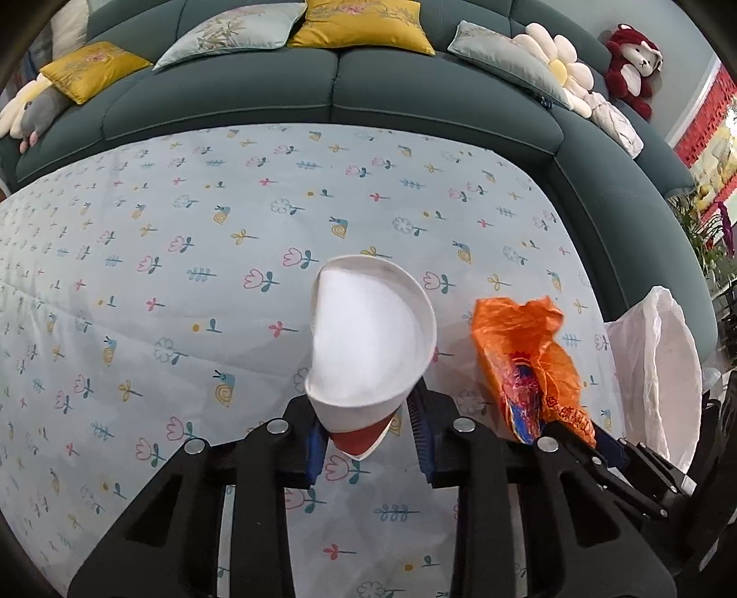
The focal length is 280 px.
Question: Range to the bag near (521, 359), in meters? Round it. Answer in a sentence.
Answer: From the viewpoint of this photo, the bag near (521, 359) is 0.15 m away.

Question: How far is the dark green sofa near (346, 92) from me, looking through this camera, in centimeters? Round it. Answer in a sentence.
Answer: The camera is separated from the dark green sofa near (346, 92) by 54 cm.

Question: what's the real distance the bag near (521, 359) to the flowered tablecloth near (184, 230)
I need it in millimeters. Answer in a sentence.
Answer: In the real scene, the bag near (521, 359) and the flowered tablecloth near (184, 230) are separated by 258 mm, point to point.

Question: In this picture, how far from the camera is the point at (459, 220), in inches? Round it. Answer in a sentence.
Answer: The distance between the lens and the point at (459, 220) is 9 in.

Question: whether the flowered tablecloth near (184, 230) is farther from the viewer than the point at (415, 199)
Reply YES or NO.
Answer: NO

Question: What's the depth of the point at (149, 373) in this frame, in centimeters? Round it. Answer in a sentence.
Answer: The z-distance from the camera to the point at (149, 373) is 13 cm.

